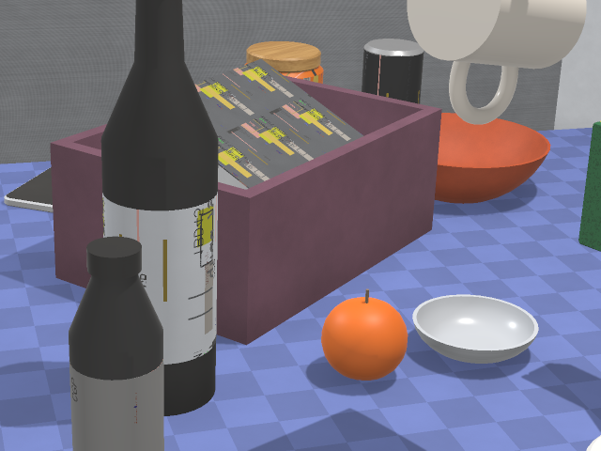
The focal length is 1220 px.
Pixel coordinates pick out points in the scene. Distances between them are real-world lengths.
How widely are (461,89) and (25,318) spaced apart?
1.402 feet

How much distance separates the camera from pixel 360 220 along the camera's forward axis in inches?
40.72

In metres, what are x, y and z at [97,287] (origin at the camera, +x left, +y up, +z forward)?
(0.111, -0.034, 0.663)

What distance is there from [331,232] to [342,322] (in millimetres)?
152

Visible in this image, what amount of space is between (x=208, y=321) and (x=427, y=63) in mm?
999

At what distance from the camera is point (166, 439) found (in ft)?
2.626

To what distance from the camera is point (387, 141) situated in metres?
1.042

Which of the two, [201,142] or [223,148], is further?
[223,148]

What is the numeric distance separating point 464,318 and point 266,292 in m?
0.161

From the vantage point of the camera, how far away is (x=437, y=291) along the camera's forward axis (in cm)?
103.1

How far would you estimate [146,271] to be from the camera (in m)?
0.786

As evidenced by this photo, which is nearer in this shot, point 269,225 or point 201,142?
point 201,142

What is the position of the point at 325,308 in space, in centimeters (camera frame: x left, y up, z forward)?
(-2.0, -6.8, 99.2)

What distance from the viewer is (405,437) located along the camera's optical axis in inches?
32.02

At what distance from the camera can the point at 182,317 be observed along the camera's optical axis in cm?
80.3

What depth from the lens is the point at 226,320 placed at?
932 millimetres

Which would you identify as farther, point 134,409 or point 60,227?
point 60,227
